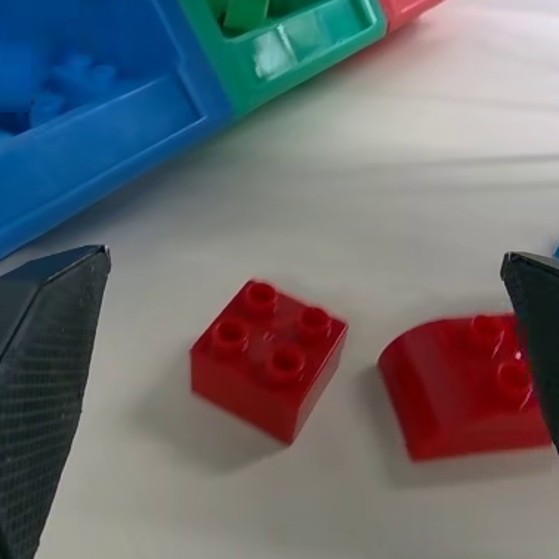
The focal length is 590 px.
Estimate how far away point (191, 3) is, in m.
0.207
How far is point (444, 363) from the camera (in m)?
0.147
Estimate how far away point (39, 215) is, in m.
0.165
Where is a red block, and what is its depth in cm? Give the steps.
Position in the image: (265, 360)
Edge pixels: (234, 412), (297, 299)
Apparent size = sqrt((297 - 234)^2 + (412 - 299)^2) = 129 px
Real size: about 3.4 cm
Distance = focal length * real size / apparent size = 590 * 3.4 / 129 = 15.6 cm
